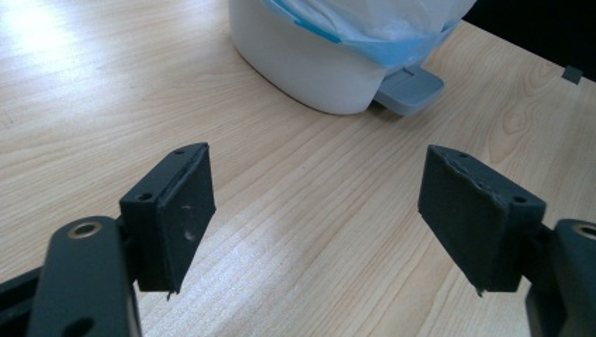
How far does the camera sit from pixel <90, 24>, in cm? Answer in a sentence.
Pixel <90, 24> is at a depth of 29 cm.
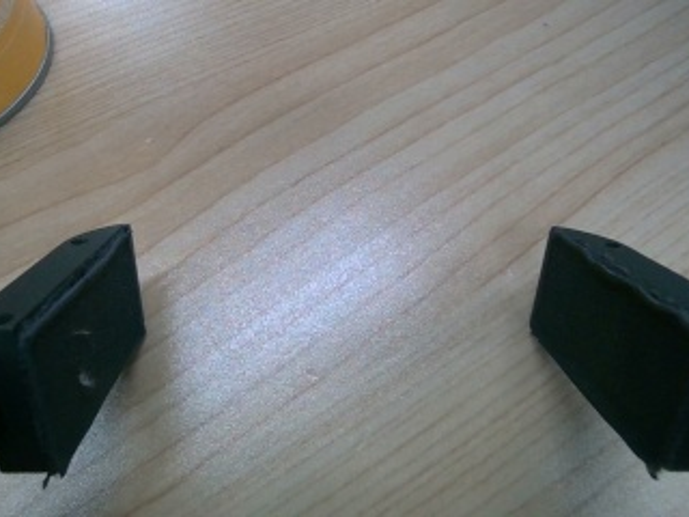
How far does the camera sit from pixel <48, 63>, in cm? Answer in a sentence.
Pixel <48, 63> is at a depth of 12 cm.
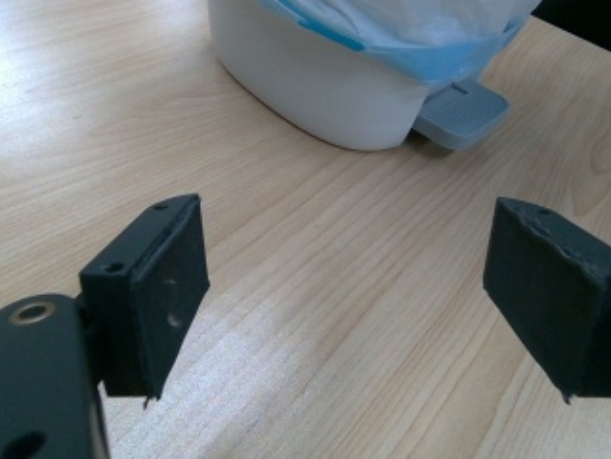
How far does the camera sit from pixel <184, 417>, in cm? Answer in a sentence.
Pixel <184, 417> is at a depth of 15 cm.
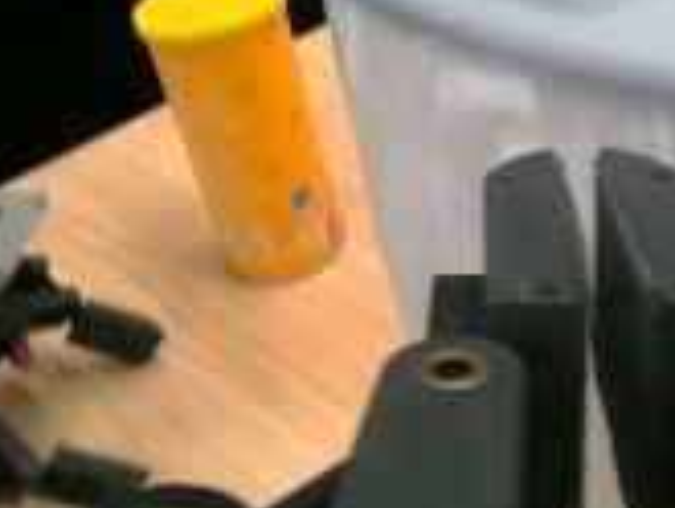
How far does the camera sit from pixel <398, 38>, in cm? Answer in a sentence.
Pixel <398, 38> is at a depth of 15 cm.
